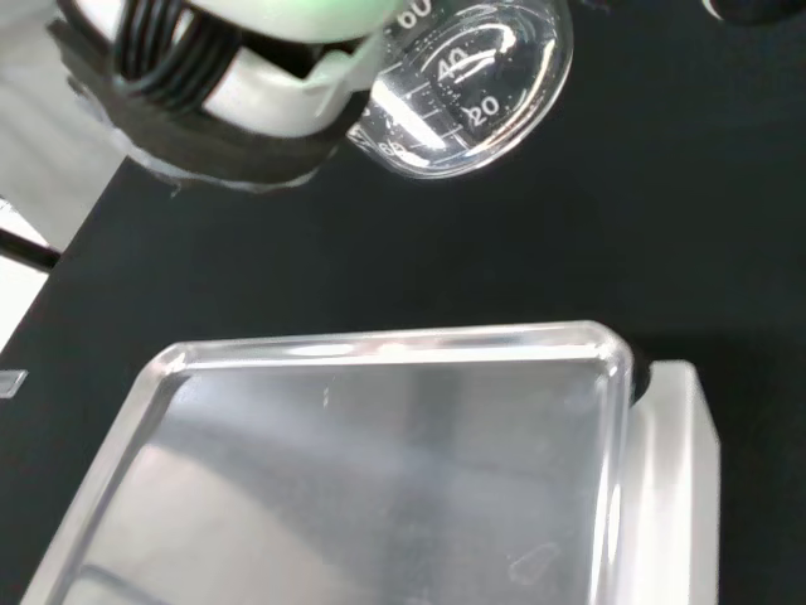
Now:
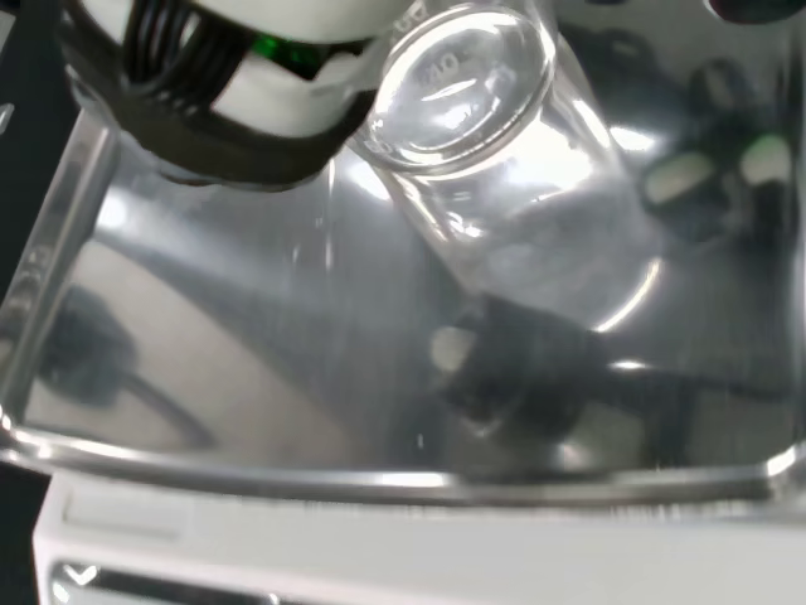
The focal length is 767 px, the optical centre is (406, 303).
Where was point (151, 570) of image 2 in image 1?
out of view
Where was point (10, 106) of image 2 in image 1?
[26, 374]
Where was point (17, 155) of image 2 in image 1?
[22, 426]
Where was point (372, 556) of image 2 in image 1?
out of view
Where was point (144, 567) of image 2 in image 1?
out of view
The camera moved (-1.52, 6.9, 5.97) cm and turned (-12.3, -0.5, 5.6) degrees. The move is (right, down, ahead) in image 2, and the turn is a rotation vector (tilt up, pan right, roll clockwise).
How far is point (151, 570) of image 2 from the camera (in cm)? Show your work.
Same point in image 1: out of view, so can't triangulate
Estimated depth ≈ 16.8 cm
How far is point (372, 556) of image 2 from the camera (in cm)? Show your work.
Same point in image 1: out of view, so can't triangulate
Estimated depth ≈ 14.2 cm
